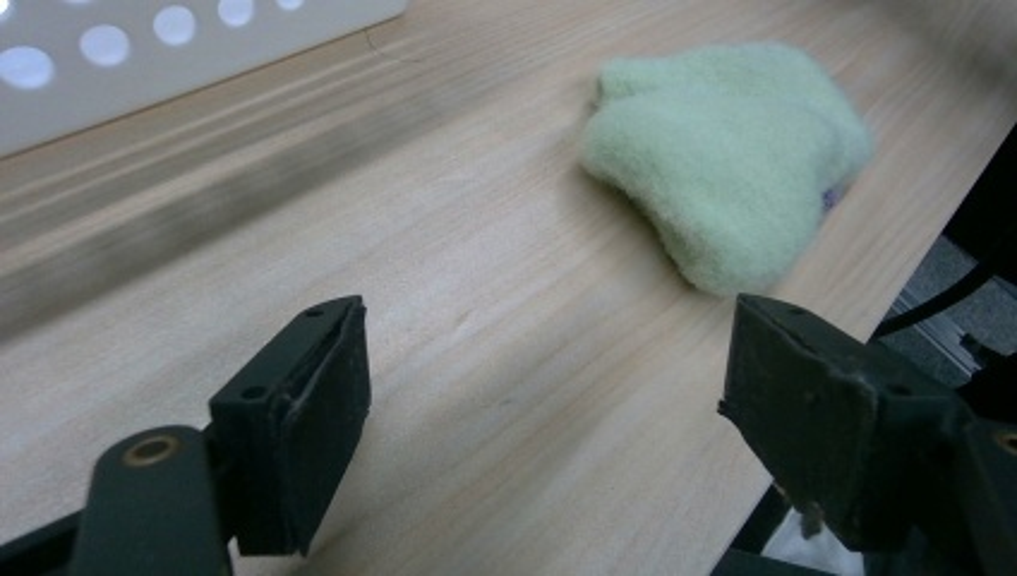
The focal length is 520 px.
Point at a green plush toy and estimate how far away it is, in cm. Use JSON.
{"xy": [725, 138], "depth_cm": 14.9}
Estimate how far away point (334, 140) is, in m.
0.142
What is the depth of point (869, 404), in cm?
6.3
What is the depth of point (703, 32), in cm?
21.9
